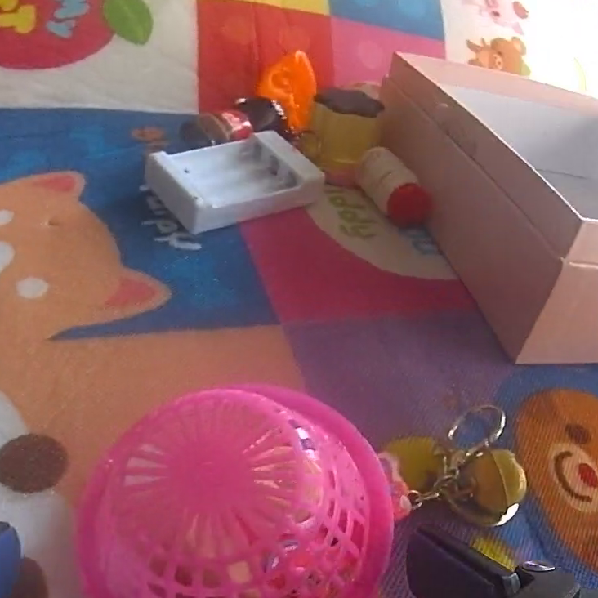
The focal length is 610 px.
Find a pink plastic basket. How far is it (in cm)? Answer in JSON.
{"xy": [232, 528], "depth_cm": 11.2}
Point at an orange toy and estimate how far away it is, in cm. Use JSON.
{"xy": [289, 78], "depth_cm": 33.1}
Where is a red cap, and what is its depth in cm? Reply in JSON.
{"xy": [408, 204], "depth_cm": 27.0}
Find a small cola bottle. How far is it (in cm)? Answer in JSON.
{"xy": [232, 122], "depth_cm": 29.3}
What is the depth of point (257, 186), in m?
0.271
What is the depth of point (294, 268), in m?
0.246
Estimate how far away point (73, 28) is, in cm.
31.9
